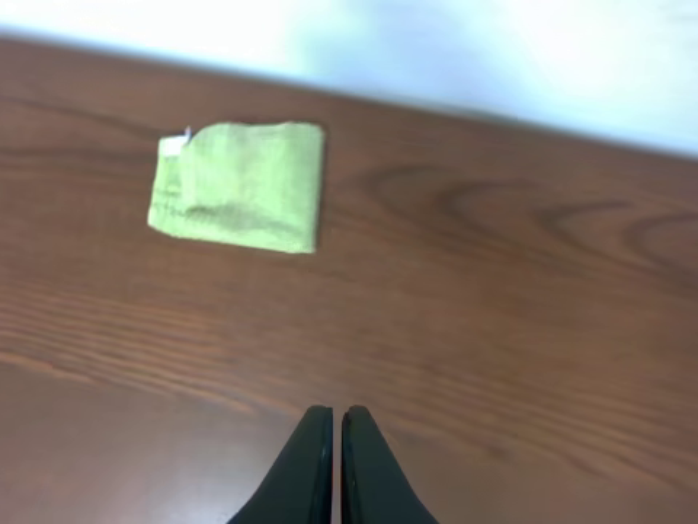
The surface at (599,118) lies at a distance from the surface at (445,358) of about 336 millimetres.
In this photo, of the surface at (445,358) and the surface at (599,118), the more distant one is the surface at (599,118).
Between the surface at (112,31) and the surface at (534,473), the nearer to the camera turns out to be the surface at (534,473).
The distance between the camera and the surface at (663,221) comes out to 530 millimetres.
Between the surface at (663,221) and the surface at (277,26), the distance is 479 millimetres.
